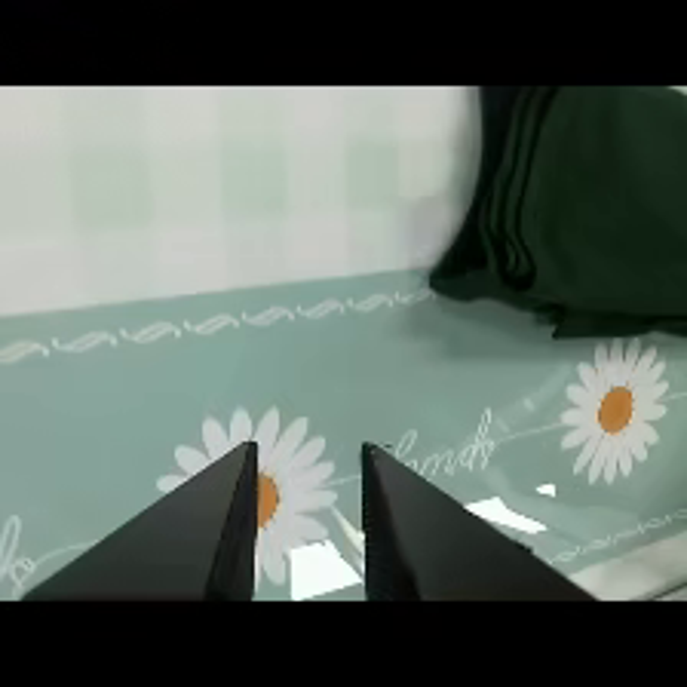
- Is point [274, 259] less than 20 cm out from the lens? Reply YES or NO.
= NO
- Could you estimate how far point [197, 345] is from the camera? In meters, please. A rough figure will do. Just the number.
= 0.40
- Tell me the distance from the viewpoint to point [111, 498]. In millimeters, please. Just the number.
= 394
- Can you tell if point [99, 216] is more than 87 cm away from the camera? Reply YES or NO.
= NO
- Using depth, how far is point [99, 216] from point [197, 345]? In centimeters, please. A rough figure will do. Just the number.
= 8
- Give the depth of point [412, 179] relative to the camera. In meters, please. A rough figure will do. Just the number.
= 0.45
